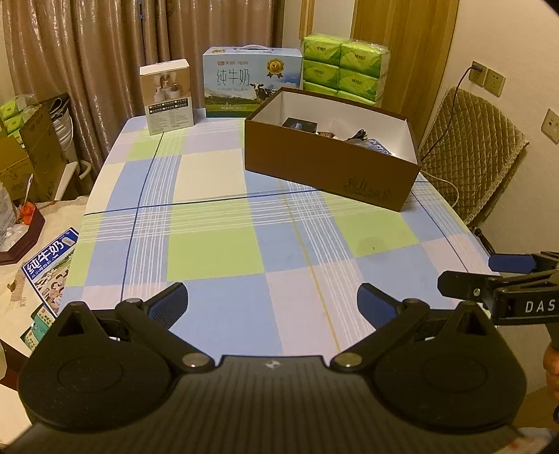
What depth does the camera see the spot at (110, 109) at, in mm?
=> 1316 mm.
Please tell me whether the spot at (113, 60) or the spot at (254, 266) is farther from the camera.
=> The spot at (113, 60).
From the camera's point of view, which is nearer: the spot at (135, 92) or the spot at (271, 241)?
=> The spot at (271, 241).
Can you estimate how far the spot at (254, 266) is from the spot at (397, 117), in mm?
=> 514 mm.
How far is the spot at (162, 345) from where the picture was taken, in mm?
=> 65 mm.
